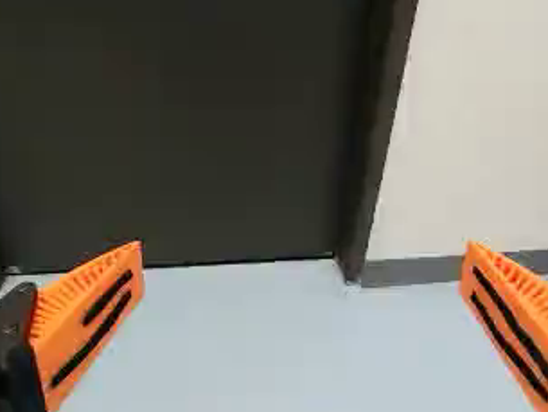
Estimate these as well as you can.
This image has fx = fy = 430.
what is distance of the point at (512, 340) to the camera
Give it in centimeters. Answer in a sentence. It's roughly 14.7 centimetres from the lens.
i need the depth for the point at (451, 258)
Give it in centimeters. Answer in a sentence. It's 106.1 centimetres away.
Say the depth of the point at (354, 306). Give it in centimeters. Answer in a sentence. That's 105.2 centimetres.
